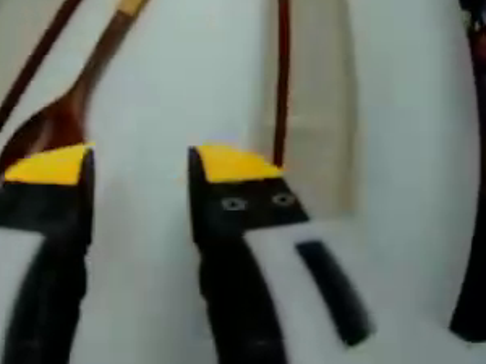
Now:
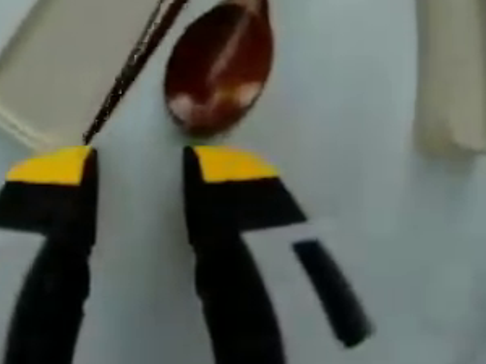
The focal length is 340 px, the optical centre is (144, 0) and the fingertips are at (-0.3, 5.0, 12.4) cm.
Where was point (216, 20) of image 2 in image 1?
[30, 125]
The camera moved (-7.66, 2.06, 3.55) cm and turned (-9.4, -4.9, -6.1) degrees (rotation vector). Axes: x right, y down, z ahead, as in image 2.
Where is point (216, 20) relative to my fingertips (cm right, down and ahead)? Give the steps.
In image 1: (30, 125)
Lens distortion: large, but it has little effect on this depth
With the camera's turn undone = (30, 125) rotated by (9.4, 4.9, 6.1) degrees = (57, 52)
Parallax in x = 57 − 216 = -159 px
Pixels from centre = 57 − 144 = -87 px
Depth = (focal length × move right − pixels from centre × move ahead) ÷ parallax = (340 × (-7.66) − (-87) × 3.55) ÷ (-159) = (-2604.4 − (-308.85)) ÷ (-159) = -2295.55 ÷ (-159) = 14.4 cm
Right of the camera = (x − centre x) × depth ÷ focal length = (216 − 144) × 14.4 ÷ 340 = 3.0 cm
Down from the camera = (y − centre y) × depth ÷ focal length = (20 − 0) × 14.4 ÷ 340 = 0.8 cm
From the fingertips = (right, down, depth) − fingertips = (3.0, 0.8, 14.4) − (-0.3, 5.0, 12.4) = (3.3, -4.2, 2.0) cm
Is that point where the fingertips would close? no
